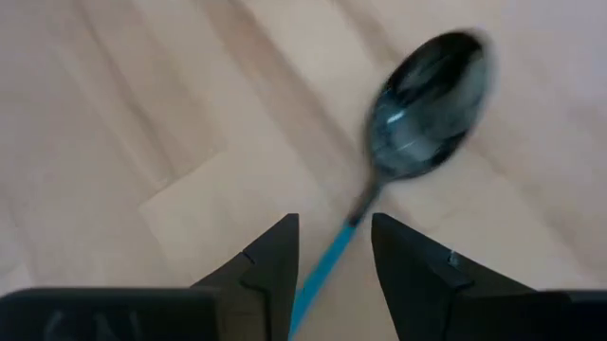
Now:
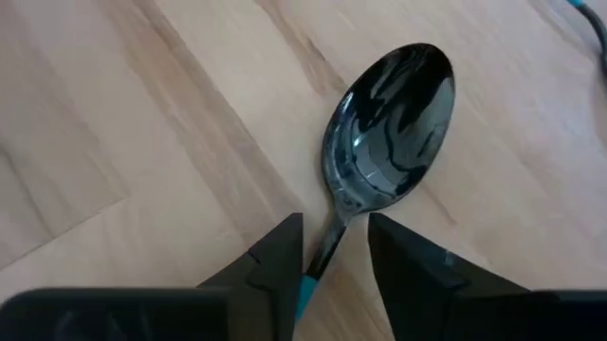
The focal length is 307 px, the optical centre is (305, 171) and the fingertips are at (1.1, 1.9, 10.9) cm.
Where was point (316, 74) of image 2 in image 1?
[374, 48]
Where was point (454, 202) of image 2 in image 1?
[503, 157]
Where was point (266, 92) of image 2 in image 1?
[332, 64]
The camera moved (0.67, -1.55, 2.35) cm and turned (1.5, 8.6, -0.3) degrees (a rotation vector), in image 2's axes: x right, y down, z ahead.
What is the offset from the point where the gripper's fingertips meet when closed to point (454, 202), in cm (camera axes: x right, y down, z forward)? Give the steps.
Same point in image 1: (503, 157)
Lens distortion: small
Without the rotation = (503, 157) rotated by (-1.5, -8.6, 0.3) degrees = (443, 167)
Parallax in y = 167 - 202 = -35 px
Pixels from centre = 167 - 171 = -4 px
Depth = (focal length * move down - pixels from centre * move ahead) / parallax = (307 * (-1.55) - (-4) * 2.35) / (-35) = (-475.85 - (-9.4)) / (-35) = -466.45 / (-35) = 13.3 cm
Right of the camera = (x - centre x) * depth / focal length = (454 - 305) * 13.3 / 307 = 6.5 cm
Down from the camera = (y - centre y) * depth / focal length = (202 - 171) * 13.3 / 307 = 1.3 cm
From the fingertips = (right, down, depth) - fingertips = (6.5, 1.3, 13.3) - (1.1, 1.9, 10.9) = (5.4, -0.6, 2.4) cm
Between the fingers? no
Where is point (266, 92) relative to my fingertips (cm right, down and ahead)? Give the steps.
Same point in image 1: (332, 64)
Lens distortion: small
Without the rotation = (332, 64) rotated by (-1.5, -8.6, 0.3) degrees = (286, 73)
Parallax in x = 286 - 266 = 20 px
Pixels from centre = 286 - 305 = -19 px
Depth = (focal length * move right - pixels from centre * move ahead) / parallax = (307 * 0.67 - (-19) * 2.35) / 20 = (205.69 - (-44.65)) / 20 = 250.34 / 20 = 12.5 cm
Right of the camera = (x - centre x) * depth / focal length = (266 - 305) * 12.5 / 307 = -1.6 cm
Down from the camera = (y - centre y) * depth / focal length = (92 - 171) * 12.5 / 307 = -3.2 cm
From the fingertips = (right, down, depth) - fingertips = (-1.6, -3.2, 12.5) - (1.1, 1.9, 10.9) = (-2.7, -5.1, 1.6) cm
Between the fingers? no
